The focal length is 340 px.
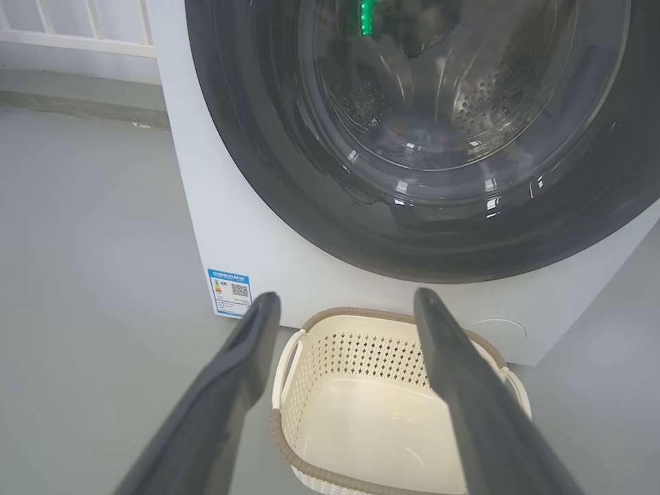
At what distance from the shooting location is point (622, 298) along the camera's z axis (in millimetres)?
708

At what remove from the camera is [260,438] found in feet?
1.536

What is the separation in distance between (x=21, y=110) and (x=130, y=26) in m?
0.508

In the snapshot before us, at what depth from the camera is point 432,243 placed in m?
0.369

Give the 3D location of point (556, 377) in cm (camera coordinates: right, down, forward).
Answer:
(39.6, 22.8, 54.6)

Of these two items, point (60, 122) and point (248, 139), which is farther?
point (60, 122)

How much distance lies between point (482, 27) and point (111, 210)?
2.739 ft

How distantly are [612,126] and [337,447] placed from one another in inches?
19.38

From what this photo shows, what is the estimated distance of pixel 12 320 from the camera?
22.78 inches

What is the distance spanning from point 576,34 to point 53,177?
1.108 m

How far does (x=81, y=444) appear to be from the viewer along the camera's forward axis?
0.445 m

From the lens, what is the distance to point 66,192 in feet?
2.754

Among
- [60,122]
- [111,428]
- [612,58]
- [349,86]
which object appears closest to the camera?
[612,58]

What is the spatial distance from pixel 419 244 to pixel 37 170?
1038 millimetres

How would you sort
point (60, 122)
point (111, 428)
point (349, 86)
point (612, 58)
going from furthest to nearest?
1. point (60, 122)
2. point (111, 428)
3. point (349, 86)
4. point (612, 58)

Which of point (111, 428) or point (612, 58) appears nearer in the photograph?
point (612, 58)

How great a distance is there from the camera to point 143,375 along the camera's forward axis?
20.59 inches

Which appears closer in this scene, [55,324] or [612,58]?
[612,58]

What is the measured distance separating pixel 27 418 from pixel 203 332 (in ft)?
0.805

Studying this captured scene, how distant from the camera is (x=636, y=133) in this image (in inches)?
10.21

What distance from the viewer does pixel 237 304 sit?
559 mm

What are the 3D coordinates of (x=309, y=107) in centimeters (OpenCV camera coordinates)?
(-2.1, -14.4, 34.4)

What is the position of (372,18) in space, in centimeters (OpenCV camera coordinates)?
(4.0, -21.5, 30.1)
